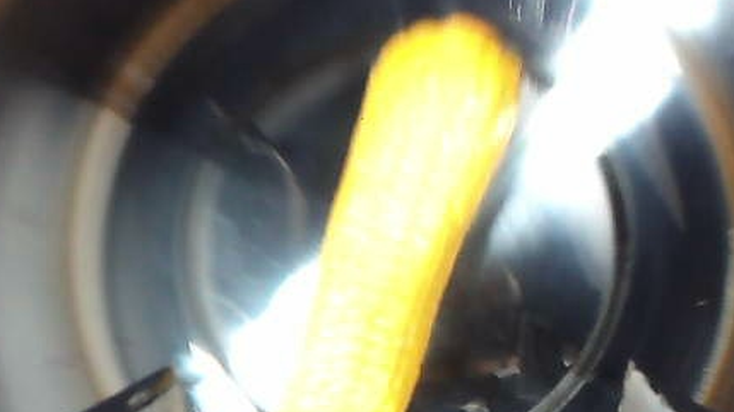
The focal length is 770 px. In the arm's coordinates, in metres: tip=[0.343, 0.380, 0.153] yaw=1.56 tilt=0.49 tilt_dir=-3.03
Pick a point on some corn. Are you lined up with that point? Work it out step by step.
Corn: pixel (392, 260)
Spot straight below the gripper: (412, 372)
Offset right in the picture ≈ -0.004 m
Offset up in the picture ≈ 0.026 m
Picture right, in the arm's axes = (cos(yaw), sin(yaw)) = (cos(1.56), sin(1.56)) = (0.011, 1.000)
Picture up, in the arm's axes = (-sin(yaw), cos(yaw)) = (-1.000, 0.011)
Move = offset right * picture right + offset up * picture up = -0.004 * (0.011, 1.000) + 0.026 * (-1.000, 0.011) = (-0.026, -0.004) m
Target = tip + move = (0.343, 0.380) + (-0.026, -0.004) = (0.317, 0.376) m
Distance to move = sqrt((-0.026)^2 + (-0.004)^2) = 0.026 m
Lined up (within 0.02 m)? 0.026 >= 0.02, so no
